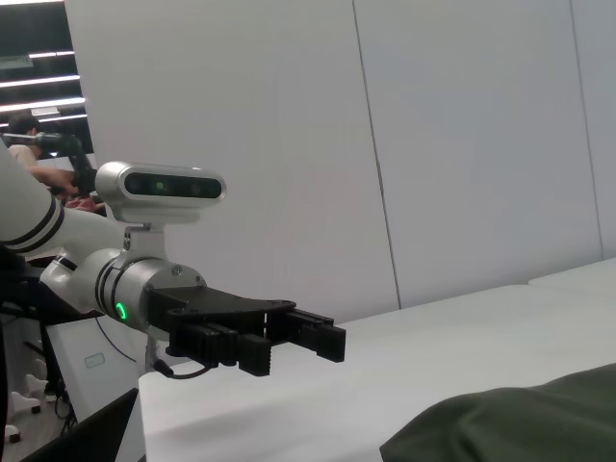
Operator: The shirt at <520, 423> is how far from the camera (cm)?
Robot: 39.8 cm
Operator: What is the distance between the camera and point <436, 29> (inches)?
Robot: 36.8 in
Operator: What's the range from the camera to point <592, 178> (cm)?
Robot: 103.8 cm
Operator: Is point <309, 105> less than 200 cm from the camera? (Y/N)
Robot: Y
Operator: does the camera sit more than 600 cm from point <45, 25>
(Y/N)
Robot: N
